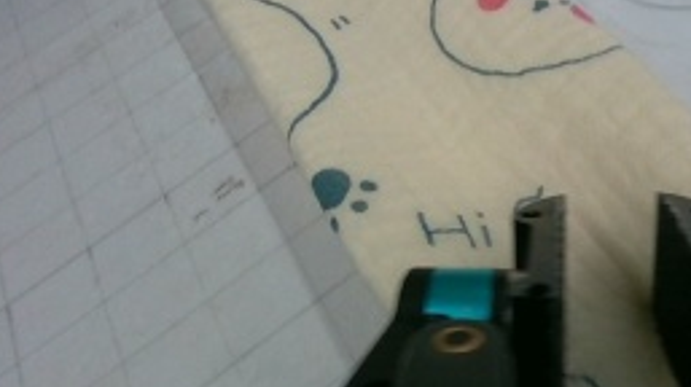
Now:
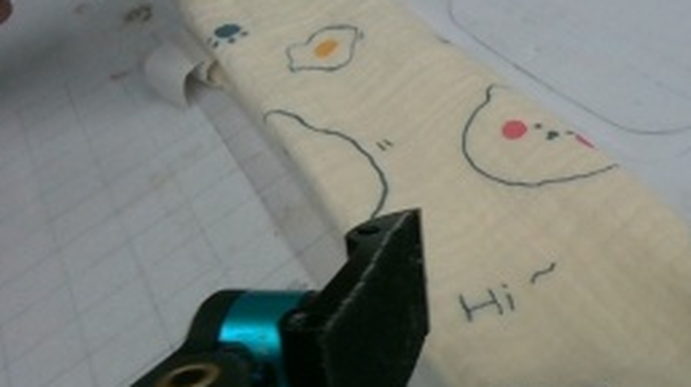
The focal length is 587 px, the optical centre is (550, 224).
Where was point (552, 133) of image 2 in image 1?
[540, 2]
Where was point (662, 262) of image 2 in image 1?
[670, 175]
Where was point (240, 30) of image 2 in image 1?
out of view
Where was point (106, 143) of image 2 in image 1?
[28, 6]
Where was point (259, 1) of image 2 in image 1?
out of view
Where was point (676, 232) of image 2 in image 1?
out of view
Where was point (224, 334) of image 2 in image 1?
on the gripper
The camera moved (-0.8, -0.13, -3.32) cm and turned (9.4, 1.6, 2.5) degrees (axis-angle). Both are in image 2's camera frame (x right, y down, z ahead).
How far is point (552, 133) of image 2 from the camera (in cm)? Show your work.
Match in image 1: (540, 2)
Lens distortion: small
Without the rotation = (540, 2) rotated by (-9.4, -1.6, -2.5) degrees = (517, 107)
Parallax in x = 517 - 552 = -35 px
Pixels from centre = 517 - 550 = -33 px
Depth = (focal length × move right - pixels from centre × move ahead) / parallax = (587 × (-0.8) - (-33) × (-3.32)) / (-35) = (-469.6 - 109.56) / (-35) = -579.16 / (-35) = 16.5 cm
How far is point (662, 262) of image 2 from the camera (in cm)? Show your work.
Match in image 1: (670, 175)
Lens distortion: small
Without the rotation = (670, 175) rotated by (-9.4, -1.6, -2.5) degrees = (653, 267)
Parallax in x = 653 - 662 = -9 px, too small to triangulate
Depth ≈ 14.3 cm
